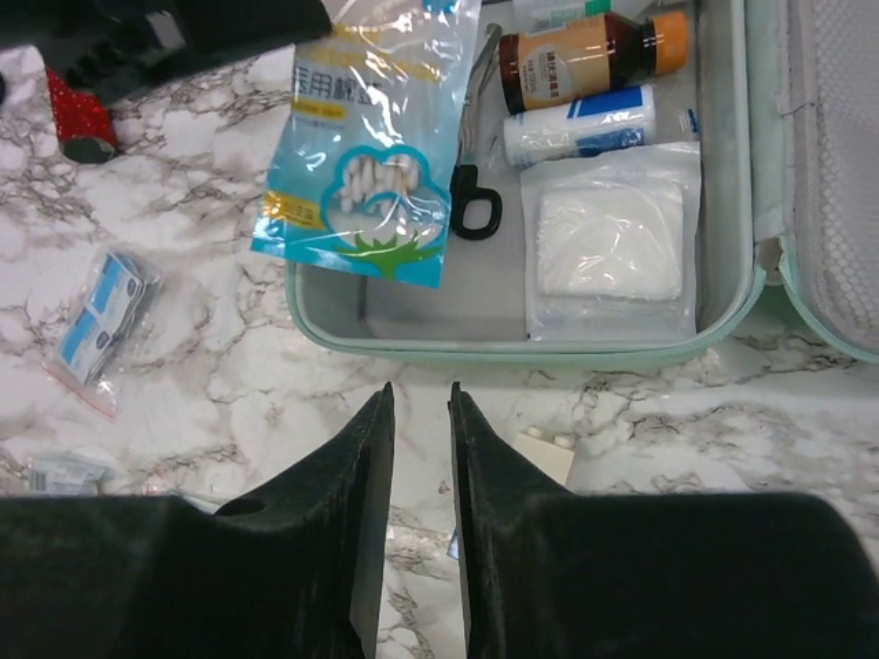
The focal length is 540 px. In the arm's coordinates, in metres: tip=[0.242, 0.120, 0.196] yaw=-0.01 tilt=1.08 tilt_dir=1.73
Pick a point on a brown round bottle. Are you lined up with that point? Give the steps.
Brown round bottle: at (594, 55)
Going straight down, the gripper lands at: (528, 419)
Error right in the image ~ 0.052 m
Error up in the image ~ 0.192 m
Image right, in the arm's axes = (cos(yaw), sin(yaw)) = (cos(-0.01), sin(-0.01)) = (1.000, -0.010)
Image up, in the arm's axes = (-sin(yaw), cos(yaw)) = (0.010, 1.000)
Move = error right * image right + error up * image up = 0.052 * (1.000, -0.010) + 0.192 * (0.010, 1.000) = (0.054, 0.191) m
New position = tip + move = (0.242, 0.120) + (0.054, 0.191) = (0.296, 0.311) m
Distance to move = sqrt(0.054**2 + 0.191**2) = 0.198 m
Lined up (within 0.02 m)? 0.198 >= 0.02, so no
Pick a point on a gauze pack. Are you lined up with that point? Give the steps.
Gauze pack: at (355, 202)
Going straight down, the gripper lands at: (528, 419)
Error right in the image ~ -0.056 m
Error up in the image ~ 0.095 m
Image right, in the arm's axes = (cos(yaw), sin(yaw)) = (cos(-0.01), sin(-0.01)) = (1.000, -0.010)
Image up, in the arm's axes = (-sin(yaw), cos(yaw)) = (0.010, 1.000)
Move = error right * image right + error up * image up = -0.056 * (1.000, -0.010) + 0.095 * (0.010, 1.000) = (-0.055, 0.096) m
New position = tip + move = (0.242, 0.120) + (-0.055, 0.096) = (0.187, 0.216) m
Distance to move = sqrt((-0.055)**2 + 0.096**2) = 0.111 m
Lined up (within 0.02 m)? 0.111 >= 0.02, so no
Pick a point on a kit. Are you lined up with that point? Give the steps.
Kit: at (783, 89)
Going straight down, the gripper lands at: (528, 419)
Error right in the image ~ 0.126 m
Error up in the image ~ 0.128 m
Image right, in the arm's axes = (cos(yaw), sin(yaw)) = (cos(-0.01), sin(-0.01)) = (1.000, -0.010)
Image up, in the arm's axes = (-sin(yaw), cos(yaw)) = (0.010, 1.000)
Move = error right * image right + error up * image up = 0.126 * (1.000, -0.010) + 0.128 * (0.010, 1.000) = (0.127, 0.127) m
New position = tip + move = (0.242, 0.120) + (0.127, 0.127) = (0.369, 0.247) m
Distance to move = sqrt(0.127**2 + 0.127**2) = 0.180 m
Lined up (within 0.02 m)? 0.180 >= 0.02, so no
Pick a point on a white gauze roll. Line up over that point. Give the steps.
White gauze roll: at (618, 120)
Going straight down, the gripper lands at: (528, 419)
Error right in the image ~ 0.062 m
Error up in the image ~ 0.159 m
Image right, in the arm's axes = (cos(yaw), sin(yaw)) = (cos(-0.01), sin(-0.01)) = (1.000, -0.010)
Image up, in the arm's axes = (-sin(yaw), cos(yaw)) = (0.010, 1.000)
Move = error right * image right + error up * image up = 0.062 * (1.000, -0.010) + 0.159 * (0.010, 1.000) = (0.064, 0.158) m
New position = tip + move = (0.242, 0.120) + (0.064, 0.158) = (0.306, 0.278) m
Distance to move = sqrt(0.064**2 + 0.158**2) = 0.170 m
Already lined up (within 0.02 m)? 0.170 >= 0.02, so no
